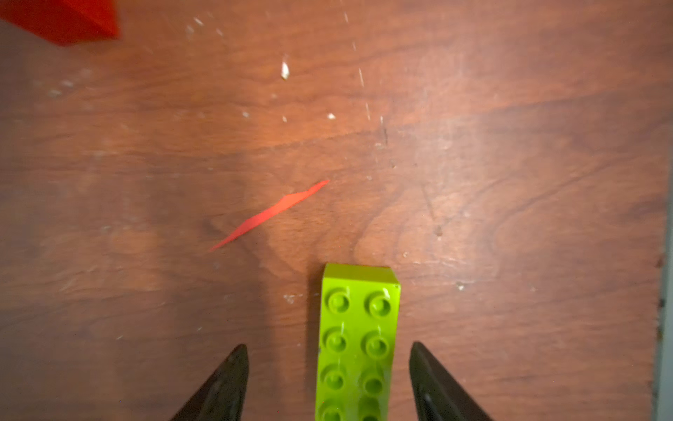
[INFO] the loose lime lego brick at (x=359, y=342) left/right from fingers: 11 millimetres right
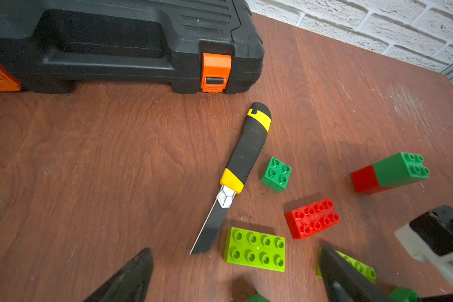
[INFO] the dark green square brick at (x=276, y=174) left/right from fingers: 49 millimetres right
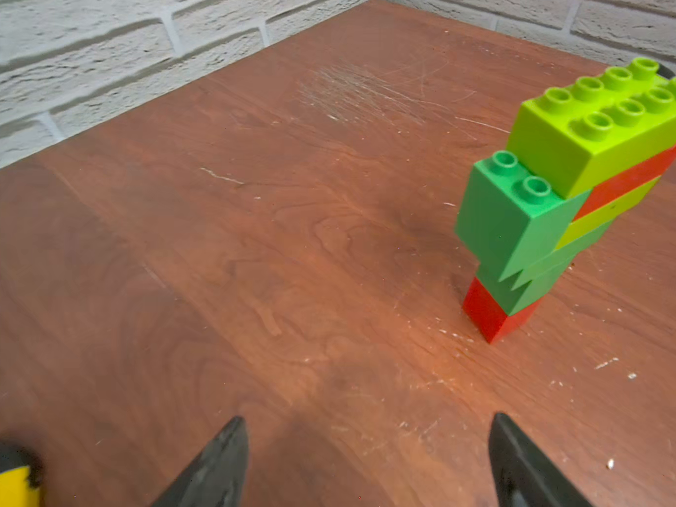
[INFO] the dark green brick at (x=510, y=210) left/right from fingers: 52 millimetres right
